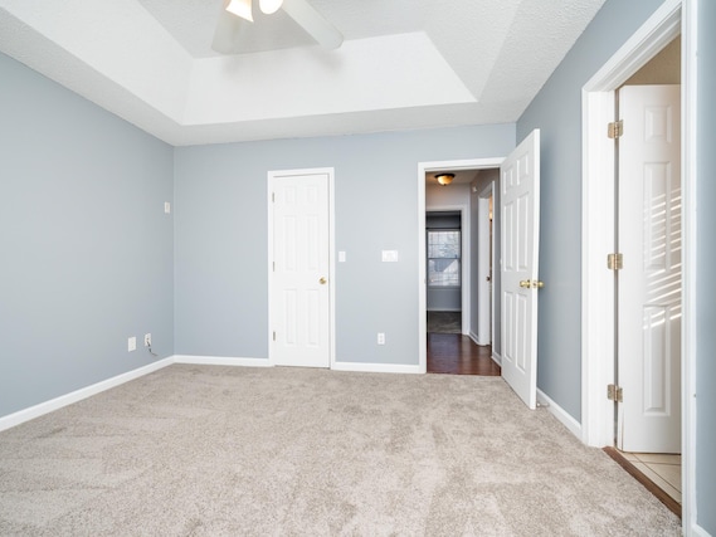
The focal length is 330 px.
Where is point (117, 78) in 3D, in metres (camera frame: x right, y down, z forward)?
(-1.78, -1.41, 2.43)

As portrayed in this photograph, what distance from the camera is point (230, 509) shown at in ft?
4.56

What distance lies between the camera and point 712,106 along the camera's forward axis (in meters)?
1.13

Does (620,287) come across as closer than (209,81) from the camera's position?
Yes

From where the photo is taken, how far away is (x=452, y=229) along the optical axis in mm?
8174

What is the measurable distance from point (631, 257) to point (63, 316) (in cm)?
384

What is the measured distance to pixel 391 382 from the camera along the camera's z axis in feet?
10.0

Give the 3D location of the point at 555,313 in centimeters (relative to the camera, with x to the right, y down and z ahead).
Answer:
(140, 32, 237)

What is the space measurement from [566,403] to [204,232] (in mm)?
3679

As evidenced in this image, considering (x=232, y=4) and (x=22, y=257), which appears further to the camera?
(x=22, y=257)

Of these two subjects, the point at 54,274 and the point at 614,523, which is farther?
the point at 54,274

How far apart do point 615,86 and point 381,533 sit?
248cm

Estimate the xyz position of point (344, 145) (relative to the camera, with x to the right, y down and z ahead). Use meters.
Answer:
(-0.15, -1.30, 3.48)

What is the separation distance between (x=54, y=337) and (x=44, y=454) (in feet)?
3.14

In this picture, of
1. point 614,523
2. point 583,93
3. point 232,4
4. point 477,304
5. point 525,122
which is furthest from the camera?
point 477,304

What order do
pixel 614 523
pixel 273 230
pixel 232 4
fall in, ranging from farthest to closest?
pixel 273 230 → pixel 232 4 → pixel 614 523

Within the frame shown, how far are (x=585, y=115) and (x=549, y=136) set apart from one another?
519 millimetres

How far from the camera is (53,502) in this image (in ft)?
4.69

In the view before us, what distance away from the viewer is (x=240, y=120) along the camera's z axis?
3.06 m

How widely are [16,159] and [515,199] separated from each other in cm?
366

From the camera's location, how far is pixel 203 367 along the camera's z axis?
3.49 m

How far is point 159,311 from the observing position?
349 centimetres

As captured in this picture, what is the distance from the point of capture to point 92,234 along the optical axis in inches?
108
